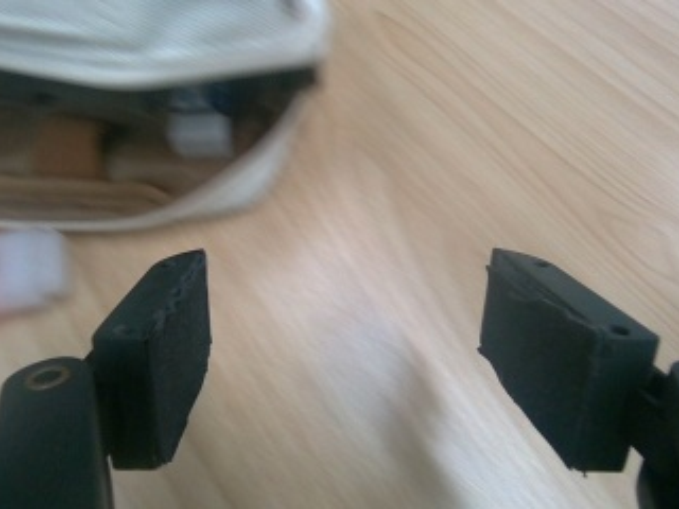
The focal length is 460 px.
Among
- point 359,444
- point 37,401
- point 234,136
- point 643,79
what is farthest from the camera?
point 643,79

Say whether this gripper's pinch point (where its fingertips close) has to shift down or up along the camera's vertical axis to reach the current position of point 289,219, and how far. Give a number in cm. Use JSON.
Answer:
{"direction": "up", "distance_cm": 1.8}

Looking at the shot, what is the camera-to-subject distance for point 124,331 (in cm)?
6.6

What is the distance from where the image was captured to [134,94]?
16.0 centimetres

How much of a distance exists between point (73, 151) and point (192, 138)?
40 mm

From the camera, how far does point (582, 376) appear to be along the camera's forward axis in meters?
0.074

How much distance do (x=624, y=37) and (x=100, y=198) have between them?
0.222 meters

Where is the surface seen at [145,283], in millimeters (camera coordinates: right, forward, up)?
(-36, 82, -5)

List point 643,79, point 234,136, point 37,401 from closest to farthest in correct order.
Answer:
point 37,401
point 234,136
point 643,79

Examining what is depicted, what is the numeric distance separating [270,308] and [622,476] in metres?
0.100

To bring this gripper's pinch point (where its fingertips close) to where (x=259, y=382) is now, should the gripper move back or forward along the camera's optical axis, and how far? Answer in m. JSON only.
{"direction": "forward", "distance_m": 0.022}

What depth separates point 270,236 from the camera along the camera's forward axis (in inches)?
6.10

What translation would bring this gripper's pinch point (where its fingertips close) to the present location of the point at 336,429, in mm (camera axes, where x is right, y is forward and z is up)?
(-2, 18, -43)

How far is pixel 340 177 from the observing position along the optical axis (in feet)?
0.546

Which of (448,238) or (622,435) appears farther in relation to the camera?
(448,238)

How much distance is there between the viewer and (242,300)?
0.145 meters

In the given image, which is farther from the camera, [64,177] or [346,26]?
[346,26]

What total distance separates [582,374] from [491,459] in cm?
6.8

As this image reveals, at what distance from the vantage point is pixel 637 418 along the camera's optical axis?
7.2 centimetres

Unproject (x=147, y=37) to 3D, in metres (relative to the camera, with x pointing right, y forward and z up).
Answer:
(-0.046, 0.106, 0.052)

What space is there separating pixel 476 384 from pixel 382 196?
0.226 ft

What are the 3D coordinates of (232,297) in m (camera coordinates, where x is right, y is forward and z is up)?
(-0.034, 0.145, -0.014)

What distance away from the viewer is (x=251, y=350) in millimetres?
138

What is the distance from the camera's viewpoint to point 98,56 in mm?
107

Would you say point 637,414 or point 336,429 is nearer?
point 637,414

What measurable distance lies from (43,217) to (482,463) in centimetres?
15.4

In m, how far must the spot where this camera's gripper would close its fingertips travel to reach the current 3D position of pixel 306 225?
0.049
